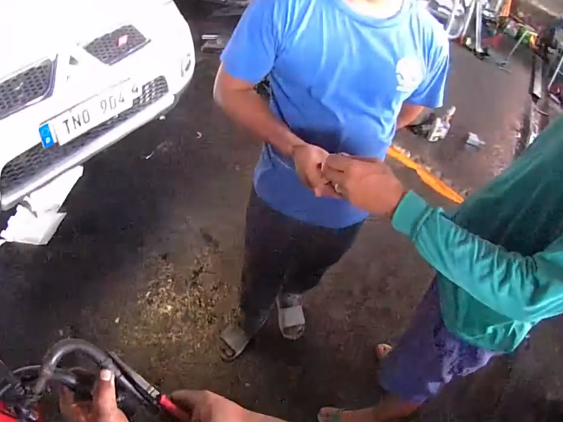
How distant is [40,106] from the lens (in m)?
1.123

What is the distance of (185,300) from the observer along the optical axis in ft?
5.108

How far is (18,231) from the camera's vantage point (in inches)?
65.33

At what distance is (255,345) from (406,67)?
1.248 metres

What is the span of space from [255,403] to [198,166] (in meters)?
1.518

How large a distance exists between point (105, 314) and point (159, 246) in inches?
17.71

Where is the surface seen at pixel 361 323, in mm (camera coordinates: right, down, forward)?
(386, 522, 1628)

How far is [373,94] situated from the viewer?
726mm

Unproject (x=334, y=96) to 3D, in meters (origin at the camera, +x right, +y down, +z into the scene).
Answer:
(0.112, -0.242, 0.729)

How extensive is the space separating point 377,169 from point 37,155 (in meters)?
1.260

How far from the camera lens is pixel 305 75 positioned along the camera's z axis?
0.716 meters

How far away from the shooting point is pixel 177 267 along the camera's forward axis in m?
1.694

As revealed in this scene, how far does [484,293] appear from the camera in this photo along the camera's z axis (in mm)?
469

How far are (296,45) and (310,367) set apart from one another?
133.0cm

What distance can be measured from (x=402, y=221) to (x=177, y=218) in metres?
1.541

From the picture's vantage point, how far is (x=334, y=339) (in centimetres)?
157.1

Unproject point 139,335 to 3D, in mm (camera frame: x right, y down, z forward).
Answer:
(-610, 521, 1396)

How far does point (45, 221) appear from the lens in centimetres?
173.4
